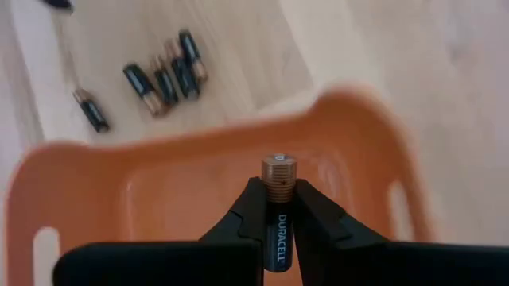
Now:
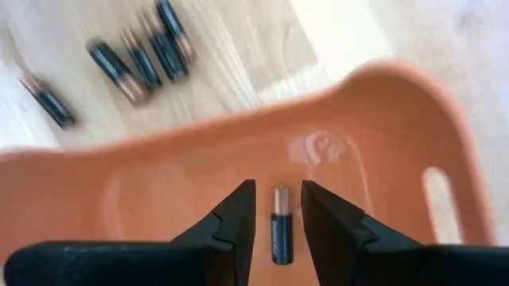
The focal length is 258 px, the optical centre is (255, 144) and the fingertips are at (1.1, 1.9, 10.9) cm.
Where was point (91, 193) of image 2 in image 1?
[111, 185]
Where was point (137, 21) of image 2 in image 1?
[164, 49]
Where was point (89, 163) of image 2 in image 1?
[111, 159]
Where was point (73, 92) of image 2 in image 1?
[109, 104]
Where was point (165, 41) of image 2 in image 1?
[183, 66]
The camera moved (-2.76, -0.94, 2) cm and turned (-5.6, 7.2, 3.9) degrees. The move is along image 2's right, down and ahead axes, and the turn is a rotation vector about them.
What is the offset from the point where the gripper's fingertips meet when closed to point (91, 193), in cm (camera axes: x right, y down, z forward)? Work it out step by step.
Match in image 1: (111, 185)
Lens distortion: small
Corrected for the turn = (111, 185) rotated by (5.6, -7.2, -3.9) degrees = (70, 173)
Parallax in x = 70 − 91 = -21 px
Pixels from centre = 70 − 255 = -185 px
Depth = (focal length × move right − pixels from centre × move ahead) / parallax = (258 × (-2.76) − (-185) × 2) / (-21) = (-712.08 − (-370)) / (-21) = -342.08 / (-21) = 16.3 cm
Right of the camera = (x − centre x) × depth / focal length = (91 − 255) × 16.3 / 258 = -10.4 cm
Down from the camera = (y − centre y) × depth / focal length = (193 − 144) × 16.3 / 258 = 3.1 cm
Offset = (right, down, depth) − fingertips = (-10.4, 3.1, 16.3) − (1.1, 1.9, 10.9) = (-11.5, 1.2, 5.4) cm
Between the fingers? no
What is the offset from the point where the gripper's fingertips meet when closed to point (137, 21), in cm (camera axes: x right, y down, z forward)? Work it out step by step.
Match in image 1: (164, 49)
Lens distortion: small
Corrected for the turn = (164, 49) rotated by (5.6, -7.2, -3.9) degrees = (113, 21)
Parallax in x = 113 − 137 = -24 px
Pixels from centre = 113 − 255 = -142 px
Depth = (focal length × move right − pixels from centre × move ahead) / parallax = (258 × (-2.76) − (-142) × 2) / (-24) = (-712.08 − (-284)) / (-24) = -428.08 / (-24) = 17.8 cm
Right of the camera = (x − centre x) × depth / focal length = (137 − 255) × 17.8 / 258 = -8.1 cm
Down from the camera = (y − centre y) × depth / focal length = (21 − 144) × 17.8 / 258 = -8.5 cm
Offset = (right, down, depth) − fingertips = (-8.1, -8.5, 17.8) − (1.1, 1.9, 10.9) = (-9.2, -10.4, 6.9) cm
Between the fingers? no
